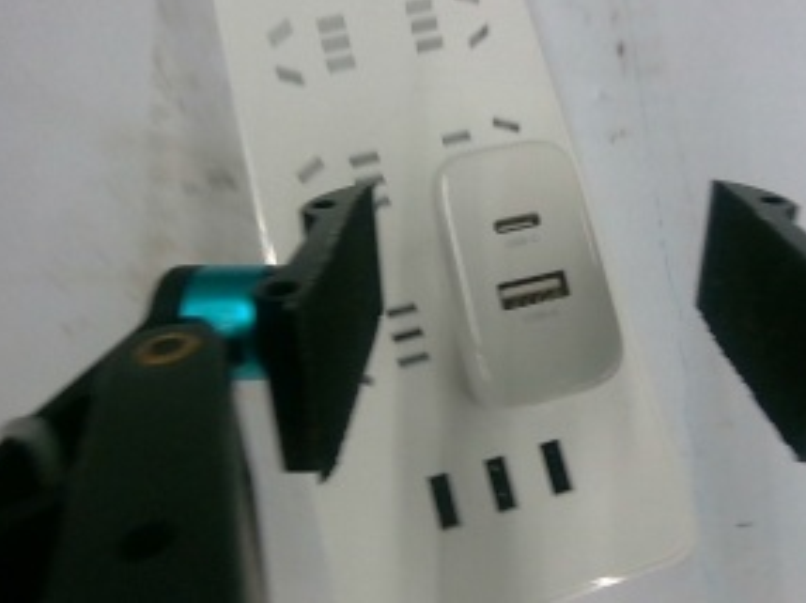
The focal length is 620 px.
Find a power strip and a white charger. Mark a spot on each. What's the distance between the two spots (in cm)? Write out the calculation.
Power strip: pixel (486, 502), depth ≈ 14.6 cm
White charger: pixel (539, 333), depth ≈ 15.6 cm
Gap across the image ≈ 4.2 cm
Depth gap = 15.6 - 14.6 = 1.0 cm
Distance = √(gap across the image² + depth gap²) = √(4.2² + 1.0²) = 4.3 cm
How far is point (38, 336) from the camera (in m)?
0.176
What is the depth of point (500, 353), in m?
0.154
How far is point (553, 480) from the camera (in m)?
0.148
